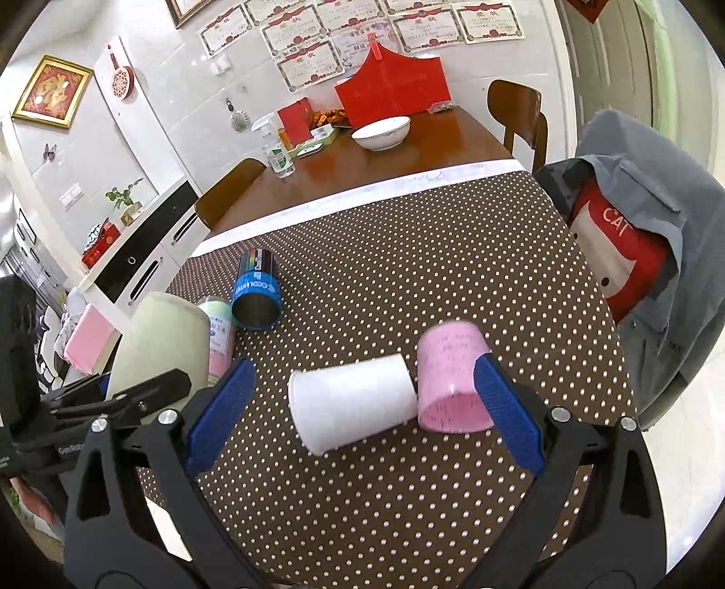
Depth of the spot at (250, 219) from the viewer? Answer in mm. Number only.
668

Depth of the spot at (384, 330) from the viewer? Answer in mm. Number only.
286

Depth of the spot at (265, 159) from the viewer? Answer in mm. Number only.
1298

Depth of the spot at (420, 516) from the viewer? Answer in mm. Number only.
148

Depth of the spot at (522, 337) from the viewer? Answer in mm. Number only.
222

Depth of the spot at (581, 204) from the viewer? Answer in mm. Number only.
467

